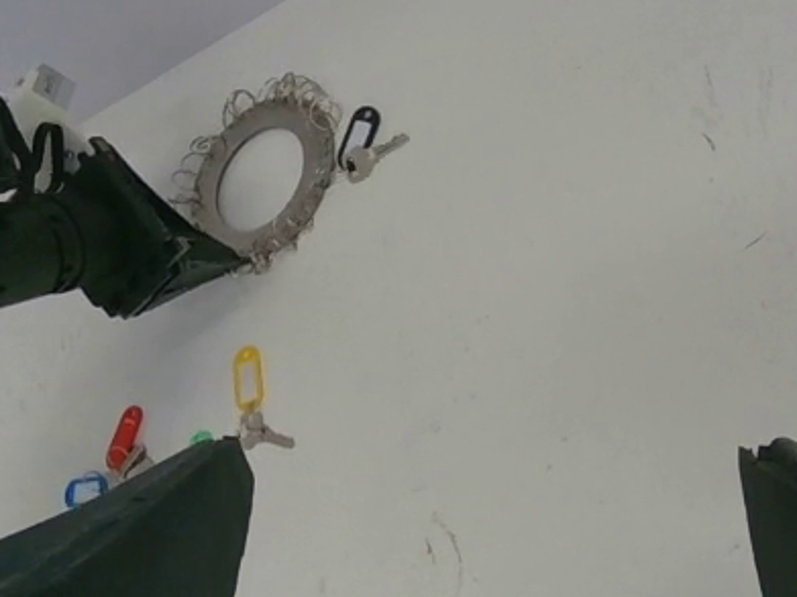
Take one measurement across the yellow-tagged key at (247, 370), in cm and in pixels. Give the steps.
Physical size ≈ 4.8 cm
Endpoints: (245, 347), (251, 412)
Apparent size = √((251 − 245)² + (412 − 347)²) = 65 px
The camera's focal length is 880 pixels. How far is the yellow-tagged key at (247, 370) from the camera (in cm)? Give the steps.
Depth = focal length × physical size ÷ apparent size = 880 × 4.8 ÷ 65 = 65.0 cm
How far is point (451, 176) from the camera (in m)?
0.578
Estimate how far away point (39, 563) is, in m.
0.089
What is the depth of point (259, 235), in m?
0.651
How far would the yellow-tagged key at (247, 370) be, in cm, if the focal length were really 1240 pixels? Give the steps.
Depth = focal length × physical size ÷ apparent size = 1240 × 4.8 ÷ 65 = 91.6 cm
